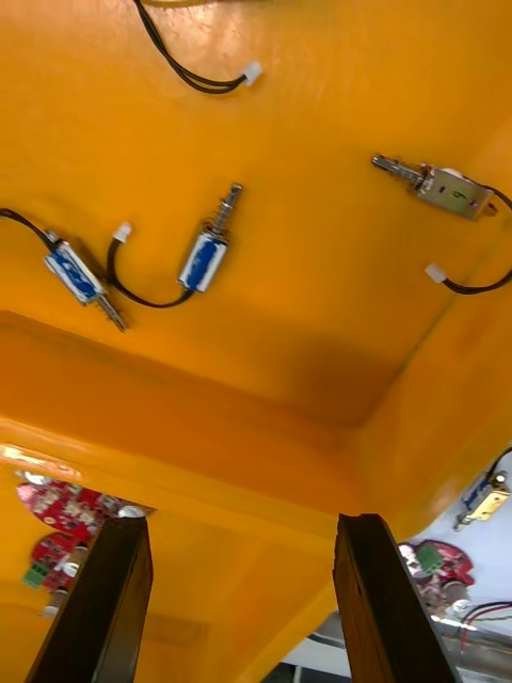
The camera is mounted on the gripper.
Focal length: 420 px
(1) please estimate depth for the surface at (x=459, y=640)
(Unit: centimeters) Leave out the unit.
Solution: 36.9
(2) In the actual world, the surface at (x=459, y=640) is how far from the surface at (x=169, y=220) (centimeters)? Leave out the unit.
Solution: 43.3
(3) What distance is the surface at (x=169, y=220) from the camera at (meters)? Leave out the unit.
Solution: 0.198
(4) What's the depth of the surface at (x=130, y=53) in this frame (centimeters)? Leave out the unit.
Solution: 16.4
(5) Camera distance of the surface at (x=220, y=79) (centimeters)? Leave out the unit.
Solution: 16.8
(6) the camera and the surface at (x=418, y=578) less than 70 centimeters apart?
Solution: yes
